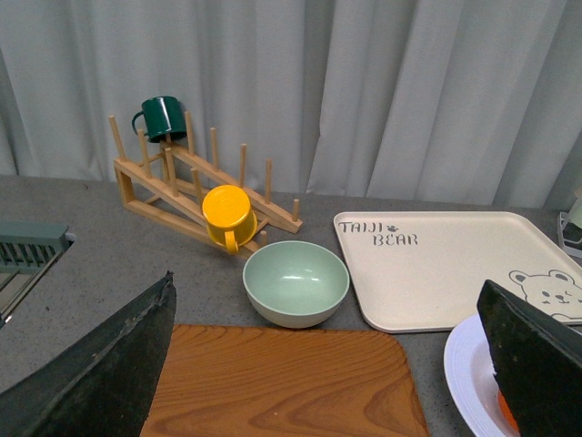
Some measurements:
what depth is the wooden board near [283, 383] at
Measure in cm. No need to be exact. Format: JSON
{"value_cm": 38}
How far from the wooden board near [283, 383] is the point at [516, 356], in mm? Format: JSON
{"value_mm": 333}
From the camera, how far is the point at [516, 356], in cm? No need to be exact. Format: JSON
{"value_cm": 8}
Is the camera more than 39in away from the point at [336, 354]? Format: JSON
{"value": false}
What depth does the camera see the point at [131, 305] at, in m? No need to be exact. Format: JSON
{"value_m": 0.08}
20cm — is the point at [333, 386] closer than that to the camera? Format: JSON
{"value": false}
